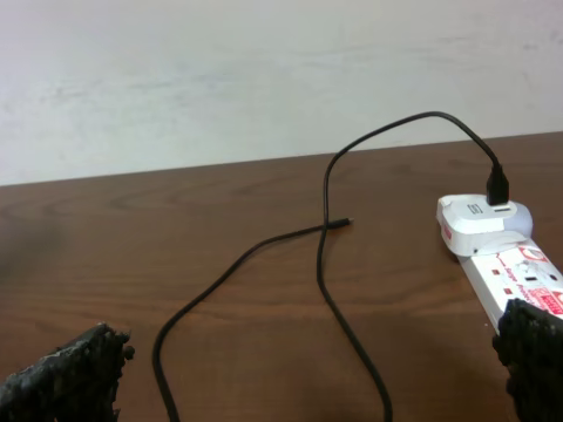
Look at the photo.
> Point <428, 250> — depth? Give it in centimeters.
It's 37.1 cm away.
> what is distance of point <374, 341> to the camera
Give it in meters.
Around 0.289 m.
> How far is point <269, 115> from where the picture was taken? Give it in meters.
It's about 0.587 m away.
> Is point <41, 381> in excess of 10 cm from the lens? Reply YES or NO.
NO
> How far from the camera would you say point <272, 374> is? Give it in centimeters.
Approximately 27.9 cm.
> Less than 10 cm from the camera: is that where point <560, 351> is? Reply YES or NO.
YES
